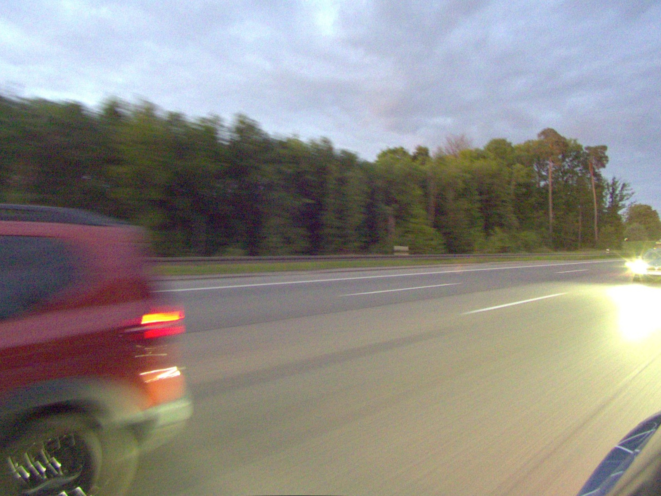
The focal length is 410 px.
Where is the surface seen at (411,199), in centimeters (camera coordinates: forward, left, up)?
(5891, -1137, 652)

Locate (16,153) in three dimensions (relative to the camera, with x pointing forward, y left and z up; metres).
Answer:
(33.22, 26.94, 7.79)

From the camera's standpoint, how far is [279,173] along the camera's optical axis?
4961cm

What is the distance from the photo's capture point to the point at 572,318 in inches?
349

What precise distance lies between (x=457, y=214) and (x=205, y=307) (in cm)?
5834

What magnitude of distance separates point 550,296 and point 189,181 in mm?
32081

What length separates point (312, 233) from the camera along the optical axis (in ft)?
178

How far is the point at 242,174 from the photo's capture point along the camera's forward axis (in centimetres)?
5102

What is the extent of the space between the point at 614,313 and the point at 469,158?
70201 mm

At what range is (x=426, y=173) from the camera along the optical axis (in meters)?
70.7

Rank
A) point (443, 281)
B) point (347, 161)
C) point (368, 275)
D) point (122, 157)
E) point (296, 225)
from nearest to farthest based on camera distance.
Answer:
point (443, 281)
point (368, 275)
point (122, 157)
point (296, 225)
point (347, 161)

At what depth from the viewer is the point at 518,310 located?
976 centimetres

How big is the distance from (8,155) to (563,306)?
35.8 meters

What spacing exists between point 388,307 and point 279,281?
6725 mm

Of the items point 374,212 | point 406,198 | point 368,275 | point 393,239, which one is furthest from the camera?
point 374,212

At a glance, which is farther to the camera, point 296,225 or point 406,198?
point 406,198

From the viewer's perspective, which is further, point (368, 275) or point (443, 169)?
point (443, 169)

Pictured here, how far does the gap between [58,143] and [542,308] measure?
35171 mm

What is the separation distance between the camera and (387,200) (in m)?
63.3

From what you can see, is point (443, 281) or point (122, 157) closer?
point (443, 281)

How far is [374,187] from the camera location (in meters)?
62.4

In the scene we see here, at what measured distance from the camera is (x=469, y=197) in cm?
6933

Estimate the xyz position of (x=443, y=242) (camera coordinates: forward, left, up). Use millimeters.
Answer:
(57534, -15412, 673)
